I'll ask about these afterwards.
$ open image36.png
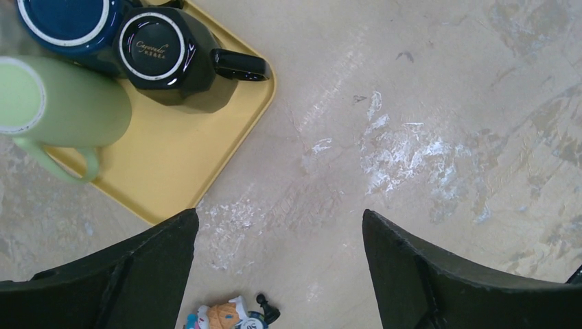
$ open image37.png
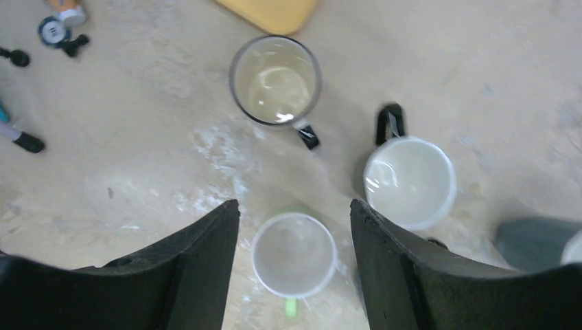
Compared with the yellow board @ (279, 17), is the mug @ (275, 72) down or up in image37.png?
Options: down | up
down
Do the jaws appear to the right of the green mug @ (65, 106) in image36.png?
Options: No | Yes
Yes
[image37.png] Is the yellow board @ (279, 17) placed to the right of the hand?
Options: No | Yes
No
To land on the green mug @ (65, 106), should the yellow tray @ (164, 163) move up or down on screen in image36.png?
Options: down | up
up
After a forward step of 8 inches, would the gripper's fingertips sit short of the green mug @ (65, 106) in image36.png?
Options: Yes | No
No
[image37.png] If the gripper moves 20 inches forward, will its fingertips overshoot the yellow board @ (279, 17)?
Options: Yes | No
Yes
